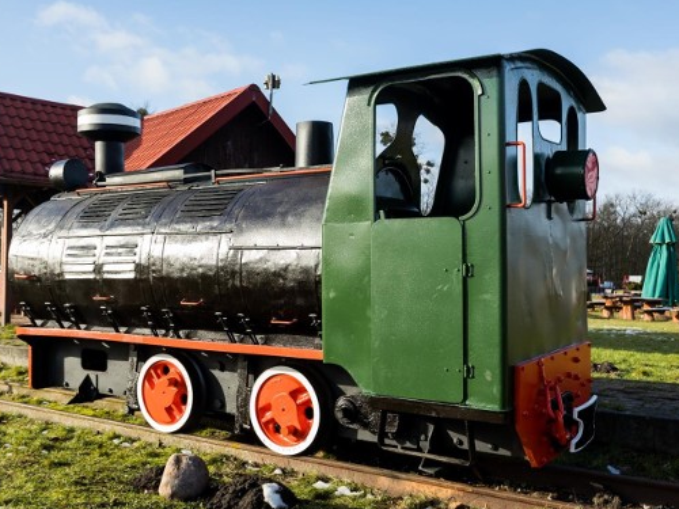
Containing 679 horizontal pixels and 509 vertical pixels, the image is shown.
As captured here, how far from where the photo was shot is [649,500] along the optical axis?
504 centimetres

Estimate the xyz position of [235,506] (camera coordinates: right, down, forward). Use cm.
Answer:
(-69, 168, 457)

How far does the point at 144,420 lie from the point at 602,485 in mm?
4553

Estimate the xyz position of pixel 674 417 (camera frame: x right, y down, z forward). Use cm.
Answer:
(302, 147, 641)

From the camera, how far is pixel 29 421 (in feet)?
23.8

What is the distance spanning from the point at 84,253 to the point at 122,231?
0.63 metres

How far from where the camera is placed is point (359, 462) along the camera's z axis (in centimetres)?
586

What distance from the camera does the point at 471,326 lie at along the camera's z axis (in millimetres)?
4635

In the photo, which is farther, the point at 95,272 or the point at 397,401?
the point at 95,272

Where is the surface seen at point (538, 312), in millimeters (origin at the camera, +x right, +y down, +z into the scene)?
(1437, 424, 5094)

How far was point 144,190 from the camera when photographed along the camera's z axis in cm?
765

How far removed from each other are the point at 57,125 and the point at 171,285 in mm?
10471

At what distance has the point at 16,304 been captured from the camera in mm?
8284

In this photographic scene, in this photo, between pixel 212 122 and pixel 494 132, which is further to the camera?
pixel 212 122

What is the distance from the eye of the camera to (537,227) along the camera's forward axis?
5099 mm

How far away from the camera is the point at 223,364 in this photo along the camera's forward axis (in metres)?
6.45

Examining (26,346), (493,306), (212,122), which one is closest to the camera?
(493,306)

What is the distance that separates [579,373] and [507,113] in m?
2.33

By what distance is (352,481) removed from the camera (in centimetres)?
529

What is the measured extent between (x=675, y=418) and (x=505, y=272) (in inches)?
116

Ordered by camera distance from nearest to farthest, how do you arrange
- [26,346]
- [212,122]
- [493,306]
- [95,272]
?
[493,306] → [95,272] → [26,346] → [212,122]

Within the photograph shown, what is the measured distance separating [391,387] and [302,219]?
158 cm
